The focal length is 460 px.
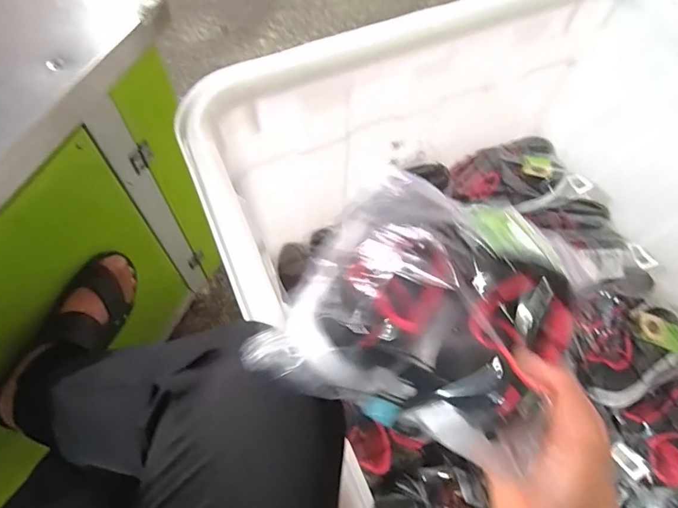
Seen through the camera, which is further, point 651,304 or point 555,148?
point 555,148

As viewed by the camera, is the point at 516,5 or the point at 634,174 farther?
the point at 634,174

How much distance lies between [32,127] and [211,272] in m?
0.684

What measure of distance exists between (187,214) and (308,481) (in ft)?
2.471

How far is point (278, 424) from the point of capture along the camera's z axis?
1.020 ft

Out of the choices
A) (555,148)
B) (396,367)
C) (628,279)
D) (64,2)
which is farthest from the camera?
(555,148)

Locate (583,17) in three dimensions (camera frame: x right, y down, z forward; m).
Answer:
(0.389, -0.378, 0.738)

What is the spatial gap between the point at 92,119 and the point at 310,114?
279 millimetres

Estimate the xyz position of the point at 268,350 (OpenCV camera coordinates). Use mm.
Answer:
(-48, 65, 307)

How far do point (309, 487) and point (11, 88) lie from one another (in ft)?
1.621

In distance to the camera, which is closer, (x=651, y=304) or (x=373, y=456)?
(x=373, y=456)

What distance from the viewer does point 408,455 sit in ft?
2.303

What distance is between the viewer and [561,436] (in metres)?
0.255

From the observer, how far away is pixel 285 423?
311 mm

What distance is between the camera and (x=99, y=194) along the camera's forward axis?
0.601 m

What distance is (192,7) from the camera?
168.4cm

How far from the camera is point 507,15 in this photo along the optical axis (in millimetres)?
680

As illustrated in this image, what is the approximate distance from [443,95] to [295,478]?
0.646 m

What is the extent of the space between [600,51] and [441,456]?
707mm

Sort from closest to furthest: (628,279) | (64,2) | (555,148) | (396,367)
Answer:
1. (396,367)
2. (64,2)
3. (628,279)
4. (555,148)

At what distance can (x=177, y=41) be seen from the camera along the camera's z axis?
4.994 ft

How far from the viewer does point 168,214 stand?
2.621ft

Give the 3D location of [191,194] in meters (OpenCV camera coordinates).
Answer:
(-0.306, -0.123, 0.942)
